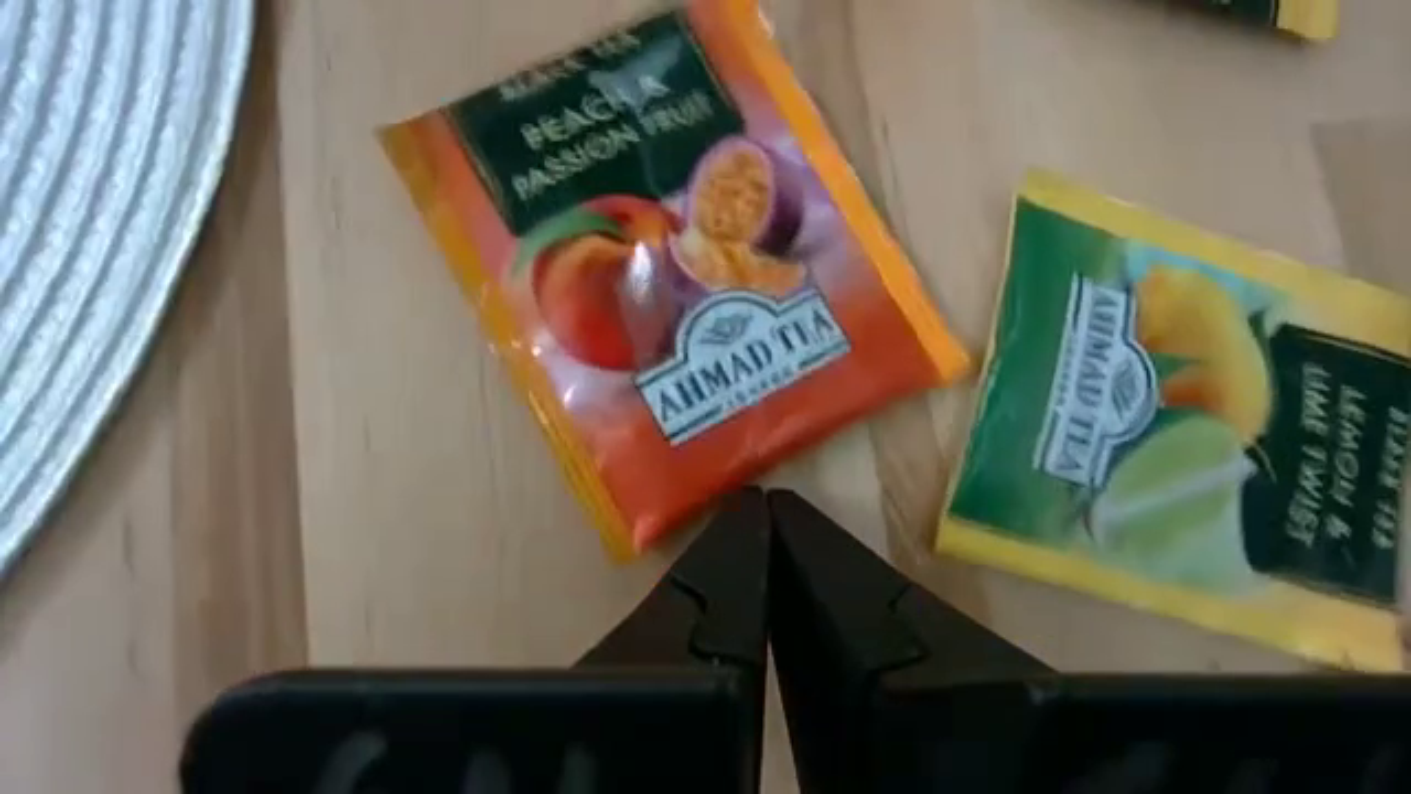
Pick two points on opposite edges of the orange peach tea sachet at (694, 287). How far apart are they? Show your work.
Real size ≈ 7.1 cm
Opposite edges: (567, 53), (786, 456)
Size in pixels = √((786 − 567)² + (456 − 53)²) = 459 px
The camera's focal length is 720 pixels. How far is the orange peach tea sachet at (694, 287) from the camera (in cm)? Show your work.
Distance = focal length × real size / size in pixels = 720 × 7.1 / 459 = 11.1 cm
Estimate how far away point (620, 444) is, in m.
0.101
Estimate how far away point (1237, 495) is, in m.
0.109
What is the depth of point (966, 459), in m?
0.107
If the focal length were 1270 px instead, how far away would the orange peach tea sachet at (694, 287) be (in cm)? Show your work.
Distance = focal length × real size / size in pixels = 1270 × 7.1 / 459 = 19.6 cm
